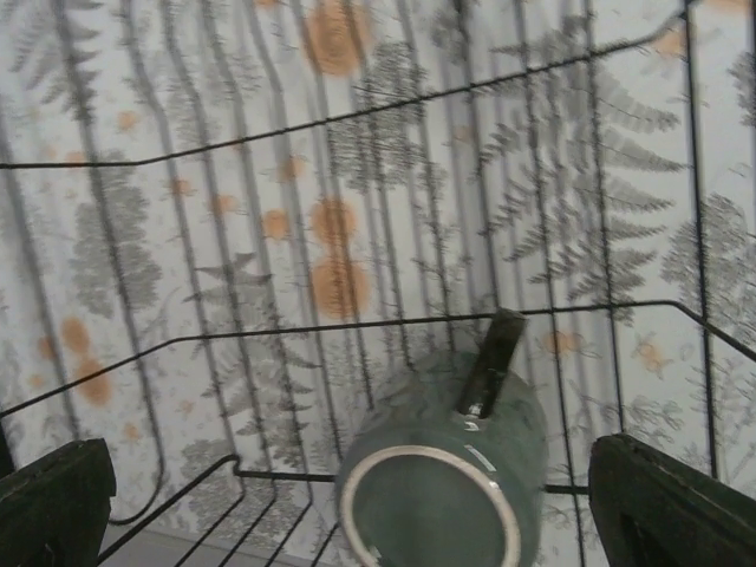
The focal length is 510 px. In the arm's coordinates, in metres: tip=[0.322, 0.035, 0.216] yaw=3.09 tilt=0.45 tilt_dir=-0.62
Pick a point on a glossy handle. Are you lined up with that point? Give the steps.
Glossy handle: pixel (504, 331)
Going straight down, the gripper lands at: (490, 271)
Error right in the picture: about 0.015 m
Error up in the picture: about -0.014 m
Picture right, in the arm's axes = (cos(yaw), sin(yaw)) = (cos(3.09), sin(3.09)) = (-0.999, 0.052)
Picture up, in the arm's axes = (-sin(yaw), cos(yaw)) = (-0.052, -0.999)
Move = error right * picture right + error up * picture up = 0.015 * (-0.999, 0.052) + (-0.014) * (-0.052, -0.999) = (-0.014, 0.015) m
New position = tip + move = (0.322, 0.035) + (-0.014, 0.015) = (0.308, 0.050) m
Length of the move = sqrt((-0.014)^2 + 0.015^2) = 0.021 m
Lined up (within 0.02 m)? 0.021 >= 0.02, so no
